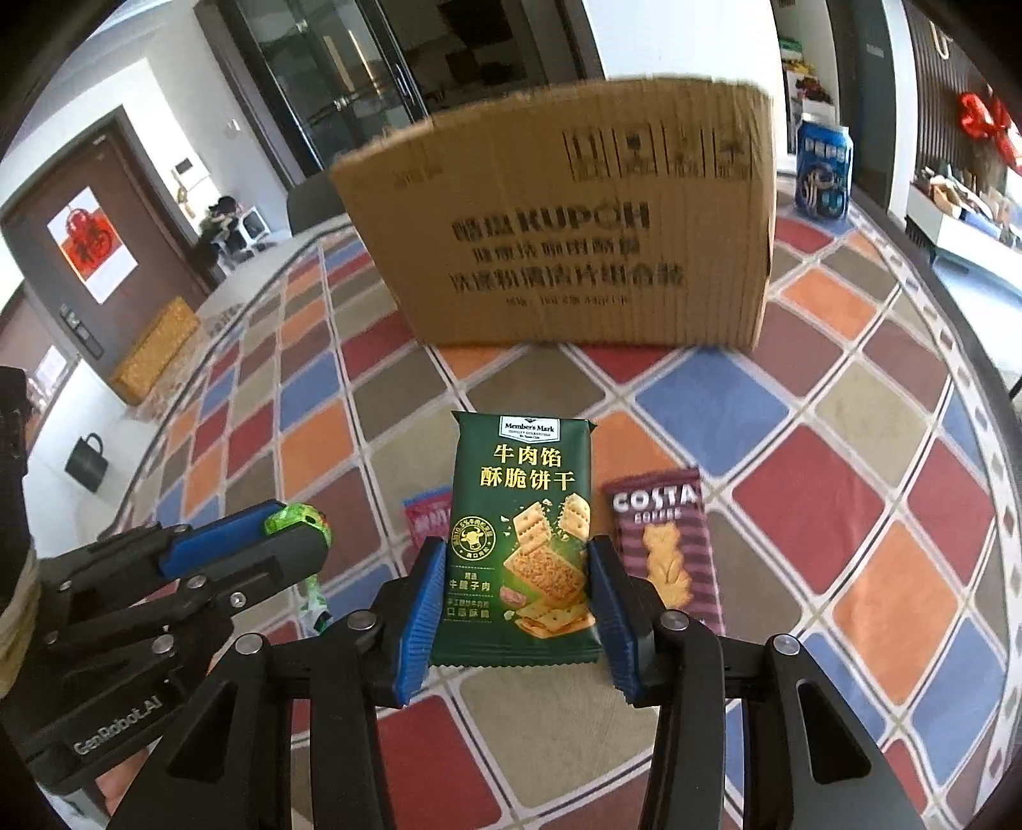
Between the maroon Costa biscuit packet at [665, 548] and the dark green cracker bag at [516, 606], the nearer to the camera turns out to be the dark green cracker bag.
